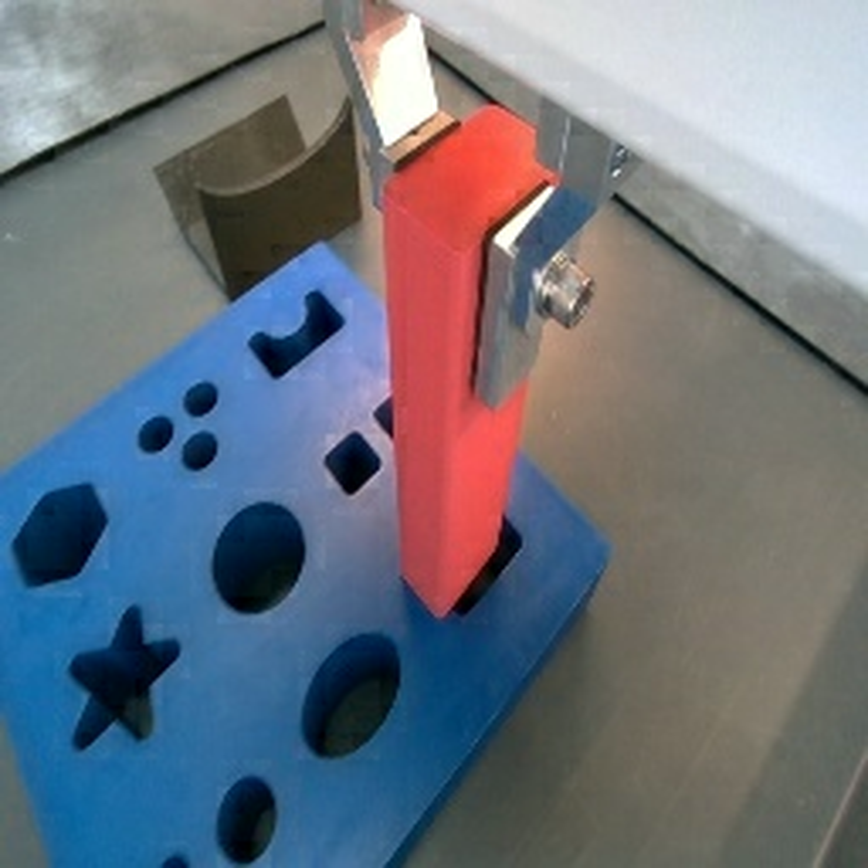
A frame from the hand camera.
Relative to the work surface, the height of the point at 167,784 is 5 centimeters.
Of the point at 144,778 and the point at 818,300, the point at 818,300 is lower.
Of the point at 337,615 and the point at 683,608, the point at 683,608 is lower.
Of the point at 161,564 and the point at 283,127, the point at 283,127 is lower.
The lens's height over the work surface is 27 centimeters.
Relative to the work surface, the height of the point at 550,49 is 23 centimeters.
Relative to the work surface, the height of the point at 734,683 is 0 centimeters.
